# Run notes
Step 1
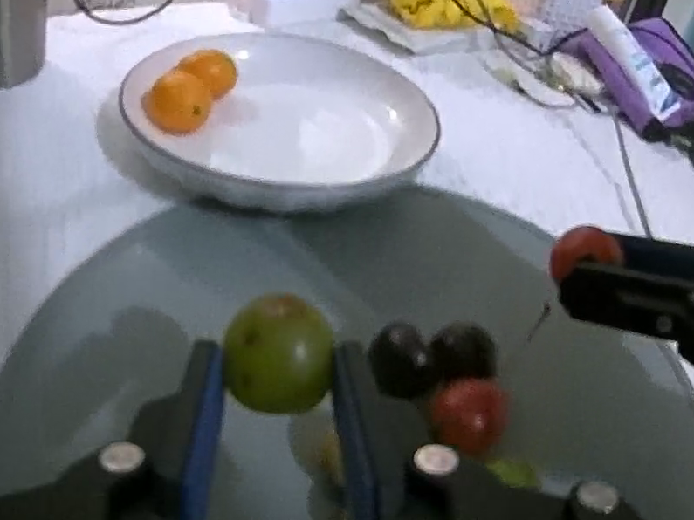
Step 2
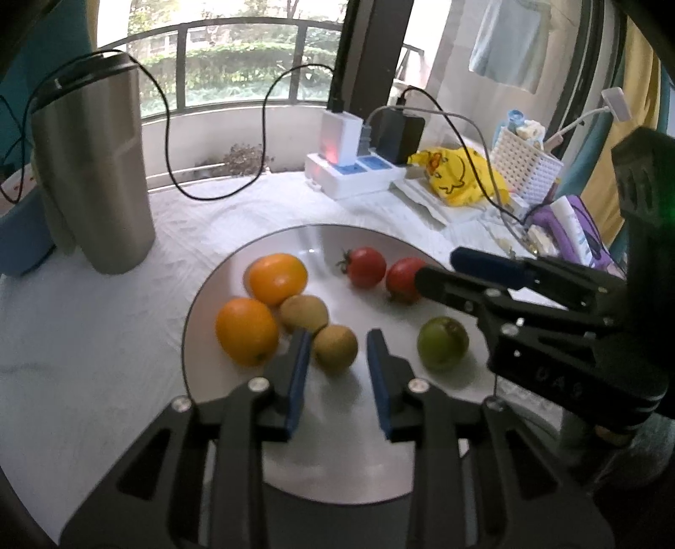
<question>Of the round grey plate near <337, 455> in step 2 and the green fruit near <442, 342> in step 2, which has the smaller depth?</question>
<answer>the round grey plate</answer>
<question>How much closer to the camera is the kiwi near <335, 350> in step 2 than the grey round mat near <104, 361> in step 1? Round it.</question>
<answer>6 cm</answer>
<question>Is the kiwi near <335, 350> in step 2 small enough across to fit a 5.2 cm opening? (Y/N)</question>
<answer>Y</answer>
